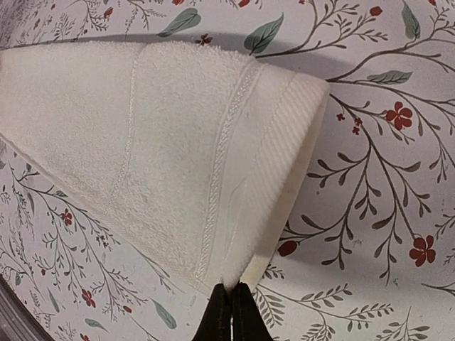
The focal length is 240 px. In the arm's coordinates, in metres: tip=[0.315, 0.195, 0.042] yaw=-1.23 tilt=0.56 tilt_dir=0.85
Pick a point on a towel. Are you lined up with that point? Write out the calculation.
Towel: at (180, 142)
Going straight down, the gripper lands at: (250, 266)
Gap right in the picture ≈ -0.036 m
Gap up in the picture ≈ 0.069 m
Picture right, in the arm's axes = (cos(yaw), sin(yaw)) = (cos(-1.23), sin(-1.23)) = (0.334, -0.942)
Picture up, in the arm's axes = (-sin(yaw), cos(yaw)) = (0.942, 0.334)
Move = gap right · picture right + gap up · picture up = -0.036 · (0.334, -0.942) + 0.069 · (0.942, 0.334) = (0.053, 0.057) m
Target = tip + move = (0.315, 0.195) + (0.053, 0.057) = (0.368, 0.252) m
Distance to move = √(0.053² + 0.057²) = 0.078 m
Lined up (within 0.02 m)? 0.078 ≥ 0.02, so no
